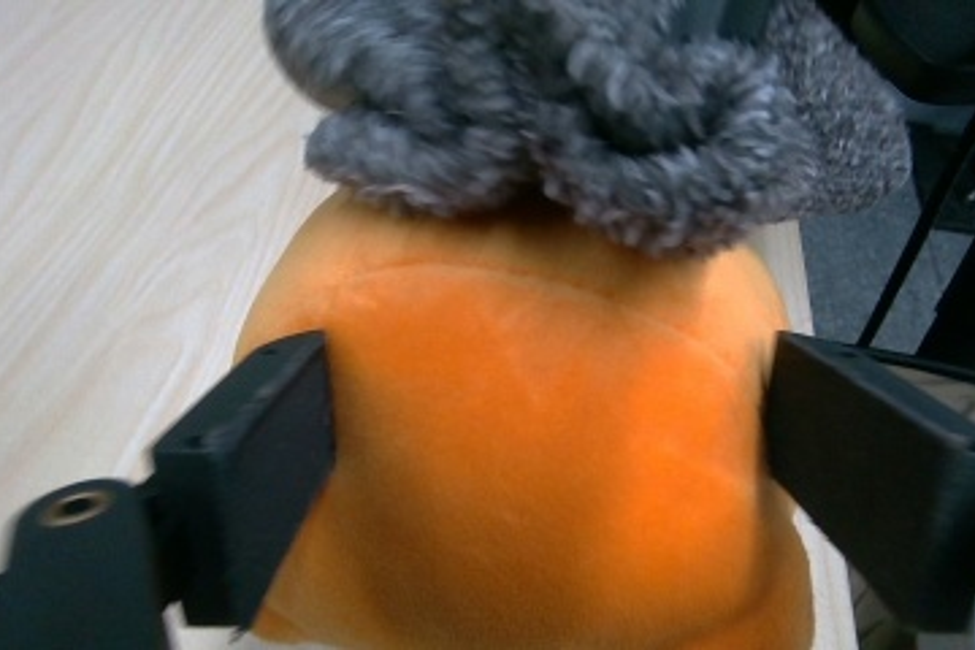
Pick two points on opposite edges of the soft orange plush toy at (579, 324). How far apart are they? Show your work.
Actual span: about 9.1 cm
Edge pixels: (247, 324), (784, 324)
Span in pixels = 784 - 247 = 537 px
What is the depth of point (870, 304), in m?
1.035
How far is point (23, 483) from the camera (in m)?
0.188
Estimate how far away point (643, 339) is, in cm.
8.5
